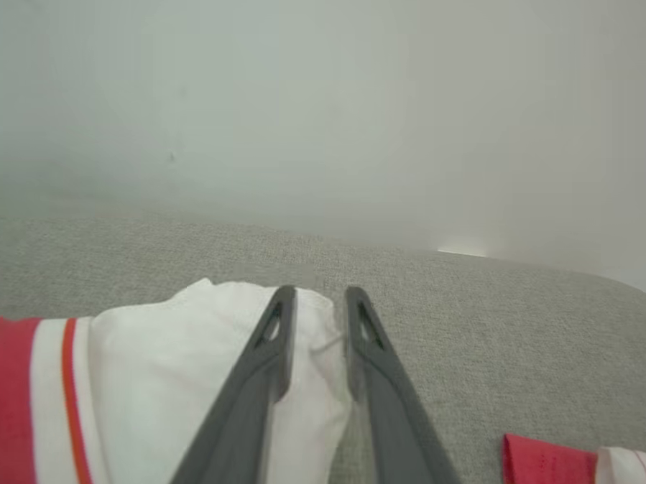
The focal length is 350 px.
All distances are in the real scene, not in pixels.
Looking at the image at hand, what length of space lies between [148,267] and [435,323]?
6.48 inches

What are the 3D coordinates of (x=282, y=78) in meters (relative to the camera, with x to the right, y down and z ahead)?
(-0.045, -0.181, 0.410)

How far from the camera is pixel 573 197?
464mm

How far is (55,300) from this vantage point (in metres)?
0.17

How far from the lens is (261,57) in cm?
39.8

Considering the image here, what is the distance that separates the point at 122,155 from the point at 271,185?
202 mm

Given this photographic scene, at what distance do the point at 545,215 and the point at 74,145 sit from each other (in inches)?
25.33

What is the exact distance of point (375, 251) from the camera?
246 mm

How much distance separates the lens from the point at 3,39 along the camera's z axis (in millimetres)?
403

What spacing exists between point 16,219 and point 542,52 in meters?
0.48

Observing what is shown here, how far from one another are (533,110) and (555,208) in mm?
147

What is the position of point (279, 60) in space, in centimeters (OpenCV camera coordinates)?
(-4.8, -19.5, 39.8)

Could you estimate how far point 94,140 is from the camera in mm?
471

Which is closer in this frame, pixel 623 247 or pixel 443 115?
pixel 443 115

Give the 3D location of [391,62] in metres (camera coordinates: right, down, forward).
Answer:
(0.072, -0.190, 0.390)

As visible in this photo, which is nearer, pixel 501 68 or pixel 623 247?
pixel 501 68

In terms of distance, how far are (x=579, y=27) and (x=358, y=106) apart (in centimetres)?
22.9

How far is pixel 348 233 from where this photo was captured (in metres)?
0.53

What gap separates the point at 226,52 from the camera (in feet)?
1.30

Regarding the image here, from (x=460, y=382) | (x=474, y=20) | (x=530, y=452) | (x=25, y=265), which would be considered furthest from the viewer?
(x=474, y=20)

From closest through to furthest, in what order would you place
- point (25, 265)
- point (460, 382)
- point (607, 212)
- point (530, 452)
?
1. point (530, 452)
2. point (460, 382)
3. point (25, 265)
4. point (607, 212)

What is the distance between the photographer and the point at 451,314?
0.20 m

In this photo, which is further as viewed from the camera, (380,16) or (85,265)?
(380,16)
